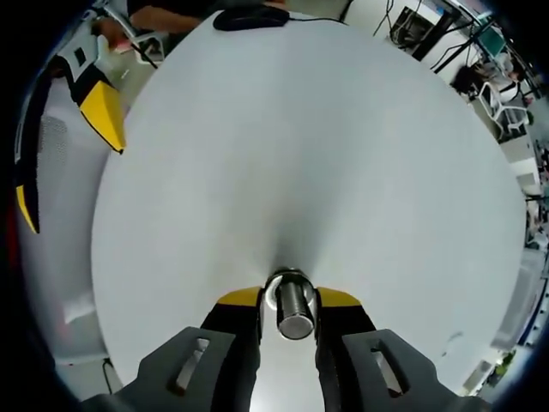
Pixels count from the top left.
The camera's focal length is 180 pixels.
d_depth(the surface at (x=376, y=189), the large steel bolt located at (x=292, y=311)) (m): 0.067
the surface at (x=304, y=54) range from camera (m): 0.158
the surface at (x=271, y=126) range from camera (m): 0.151
range to the surface at (x=334, y=125) (m): 0.152
the surface at (x=268, y=222) distance from viewpoint (m): 0.146
distance between the surface at (x=304, y=54) and the large steel bolt located at (x=292, y=311) (m): 0.250
viewer distance to the surface at (x=359, y=274) (m): 0.145
